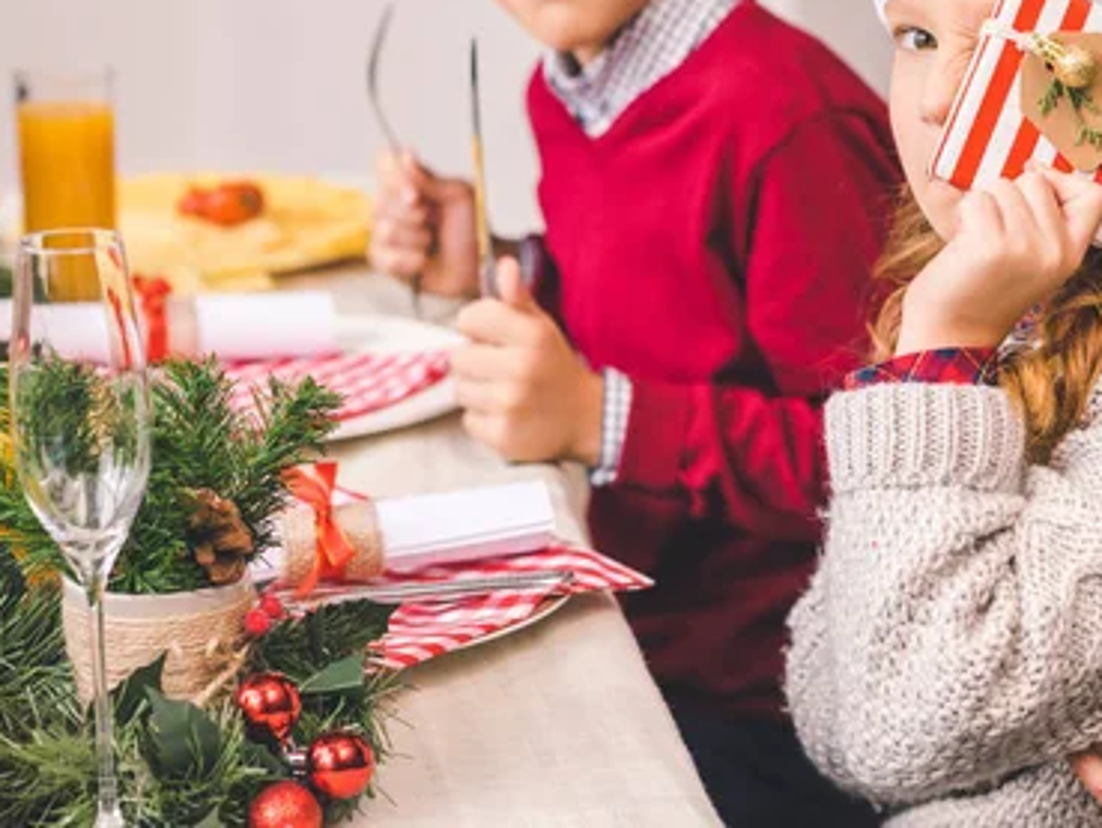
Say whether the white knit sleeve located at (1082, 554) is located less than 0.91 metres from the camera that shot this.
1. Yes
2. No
2
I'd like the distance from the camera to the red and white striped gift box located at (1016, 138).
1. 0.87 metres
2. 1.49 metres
2
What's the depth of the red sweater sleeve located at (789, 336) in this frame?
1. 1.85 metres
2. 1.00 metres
1
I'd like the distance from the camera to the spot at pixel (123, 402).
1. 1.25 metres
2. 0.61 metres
1
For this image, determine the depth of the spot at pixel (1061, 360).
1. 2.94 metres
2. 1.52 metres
2
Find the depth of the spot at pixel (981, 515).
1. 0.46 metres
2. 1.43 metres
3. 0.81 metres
2
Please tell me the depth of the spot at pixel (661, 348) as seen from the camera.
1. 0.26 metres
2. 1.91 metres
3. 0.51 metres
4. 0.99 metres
2
